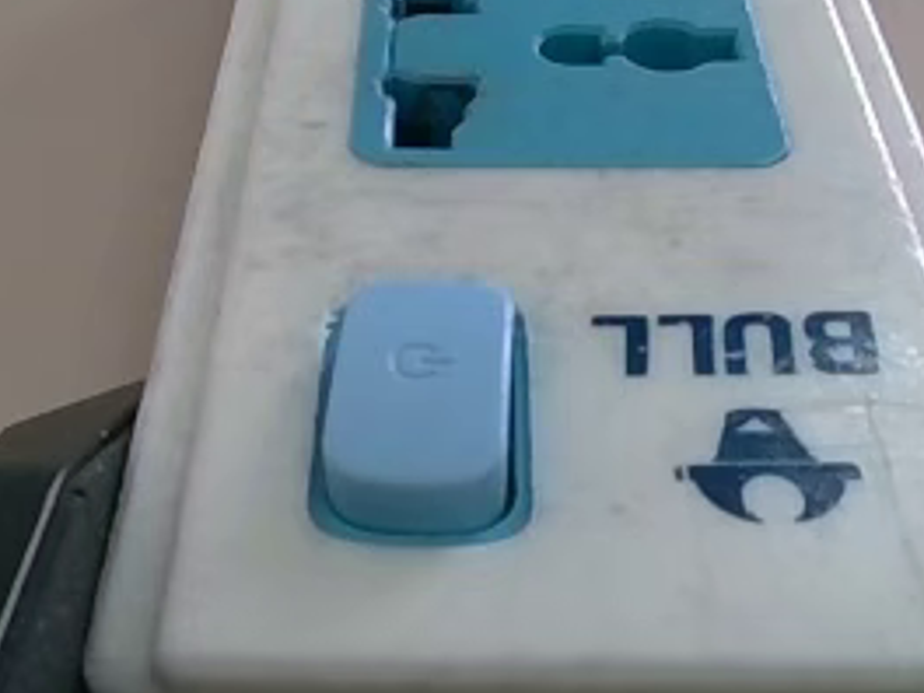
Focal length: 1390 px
The range from the camera to the blue switch at x=418, y=453 is 7.6 centimetres.
The power strip at x=596, y=558 sits 7.6 centimetres from the camera.
The distance separating the power strip at x=596, y=558 and the blue switch at x=418, y=453 is roughly 1.1 centimetres.
A grasp on the blue switch at x=418, y=453 requires a jaw opening of about 1.1 centimetres.
